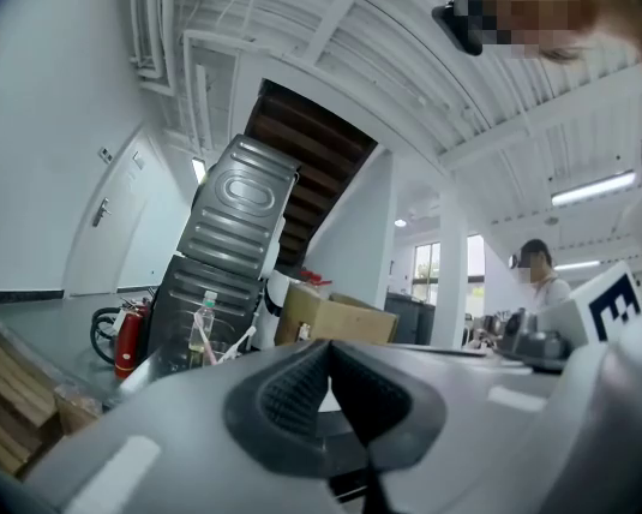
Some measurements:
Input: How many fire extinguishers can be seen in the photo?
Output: One
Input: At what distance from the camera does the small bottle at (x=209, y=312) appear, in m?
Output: 0.55 m or so.
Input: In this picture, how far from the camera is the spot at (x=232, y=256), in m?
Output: The depth is 0.92 m.
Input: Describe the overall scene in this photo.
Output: This is a wide-angle view of a white-walled indoor workspace, with dark gripper jaws in the foreground. Behind them are a cardboard box, a clear bottle, stacked grey ribbed panels or cases and the underside of a staircase. A person in a dark cap is on the right, near some windows, and part of another person's head shows at the top right.
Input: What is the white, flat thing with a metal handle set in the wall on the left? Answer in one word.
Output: Door
